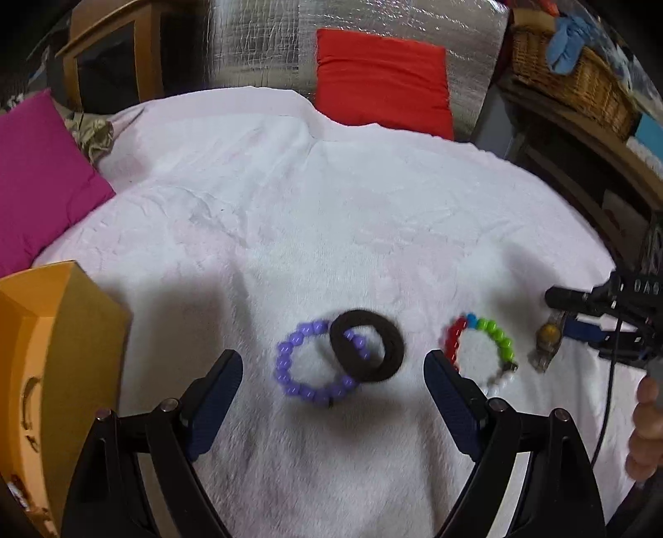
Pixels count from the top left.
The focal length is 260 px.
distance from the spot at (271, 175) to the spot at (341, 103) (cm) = 41
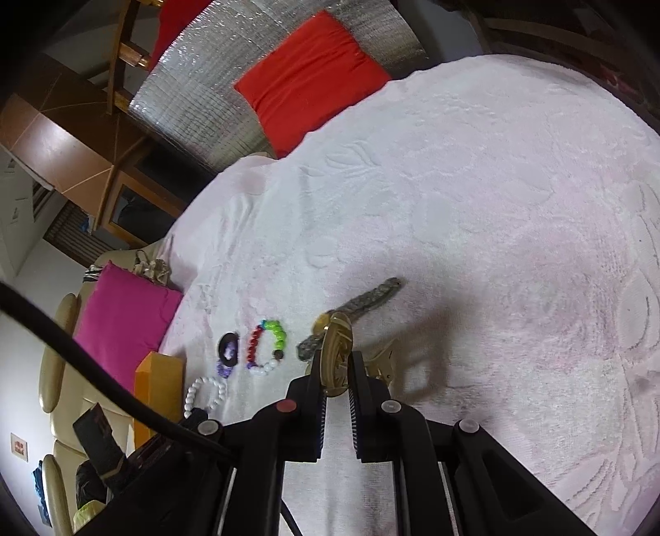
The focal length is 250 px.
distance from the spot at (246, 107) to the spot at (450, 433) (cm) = 104
